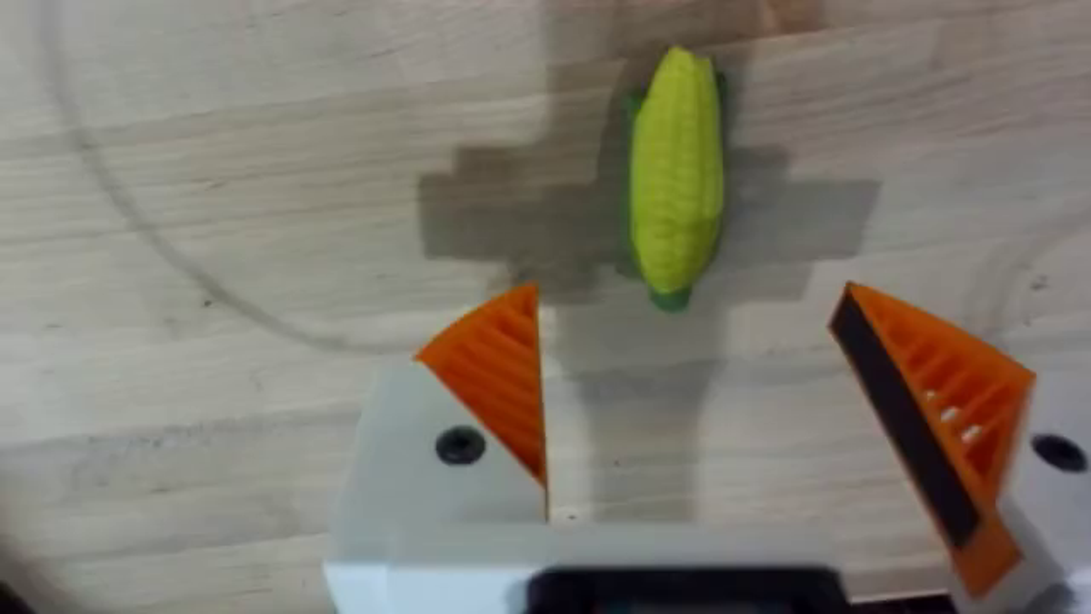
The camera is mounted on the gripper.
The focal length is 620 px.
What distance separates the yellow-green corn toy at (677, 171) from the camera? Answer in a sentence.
The yellow-green corn toy at (677, 171) has a depth from the camera of 20.3 cm.
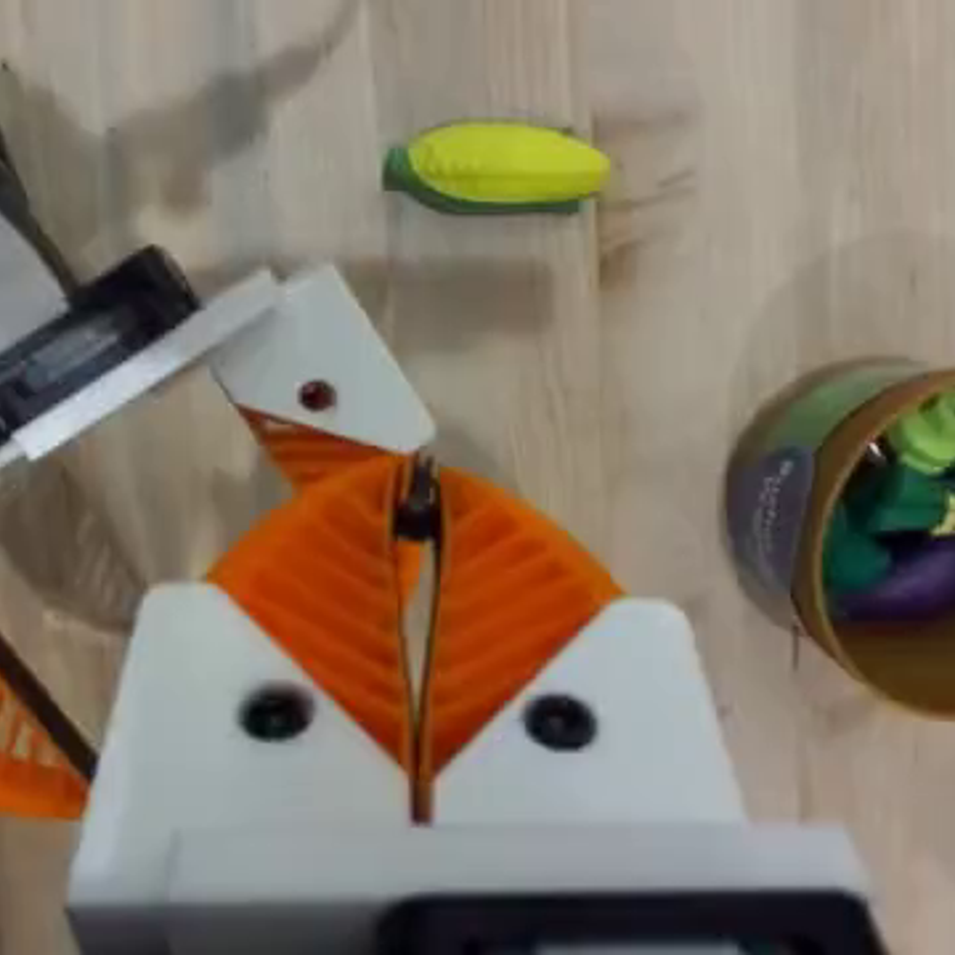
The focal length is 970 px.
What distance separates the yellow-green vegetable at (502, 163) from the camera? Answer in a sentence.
The yellow-green vegetable at (502, 163) has a depth from the camera of 38.5 cm.
